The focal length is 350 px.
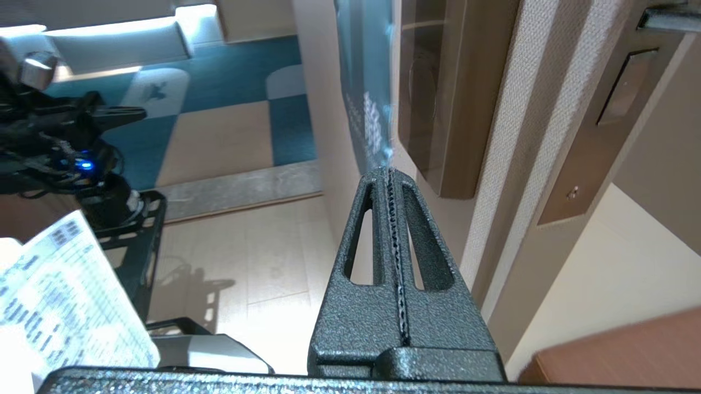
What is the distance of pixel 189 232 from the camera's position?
1.42 metres

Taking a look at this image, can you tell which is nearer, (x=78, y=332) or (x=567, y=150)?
(x=567, y=150)

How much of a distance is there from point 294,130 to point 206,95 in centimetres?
86.6

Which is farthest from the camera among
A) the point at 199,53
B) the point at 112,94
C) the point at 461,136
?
the point at 199,53

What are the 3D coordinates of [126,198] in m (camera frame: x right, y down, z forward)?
(-0.418, 0.002, 0.652)

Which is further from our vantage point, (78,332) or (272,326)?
(272,326)

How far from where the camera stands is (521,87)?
0.14 meters

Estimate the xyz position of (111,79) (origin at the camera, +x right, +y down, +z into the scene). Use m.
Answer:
(-1.891, -0.932, 2.767)

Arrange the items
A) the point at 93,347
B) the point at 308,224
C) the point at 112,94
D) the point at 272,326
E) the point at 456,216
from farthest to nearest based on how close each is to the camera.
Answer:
the point at 112,94 > the point at 308,224 > the point at 272,326 > the point at 93,347 > the point at 456,216

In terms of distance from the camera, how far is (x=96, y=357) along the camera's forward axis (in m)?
0.43

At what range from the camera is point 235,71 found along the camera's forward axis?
8.750ft

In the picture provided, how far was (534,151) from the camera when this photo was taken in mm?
152

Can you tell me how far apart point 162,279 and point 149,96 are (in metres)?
1.72

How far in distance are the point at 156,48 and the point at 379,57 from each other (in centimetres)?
330.4

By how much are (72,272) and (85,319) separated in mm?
61

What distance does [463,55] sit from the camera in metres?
0.15

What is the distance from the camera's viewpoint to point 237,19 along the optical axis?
3102mm

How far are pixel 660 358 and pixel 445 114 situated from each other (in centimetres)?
49.3

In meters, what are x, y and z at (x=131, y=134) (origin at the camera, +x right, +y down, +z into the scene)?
(-1.292, -0.370, 2.063)

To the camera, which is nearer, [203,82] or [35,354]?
[35,354]

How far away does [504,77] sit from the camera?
14.7 cm

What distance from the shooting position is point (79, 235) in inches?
16.13

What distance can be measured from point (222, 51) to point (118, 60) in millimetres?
793
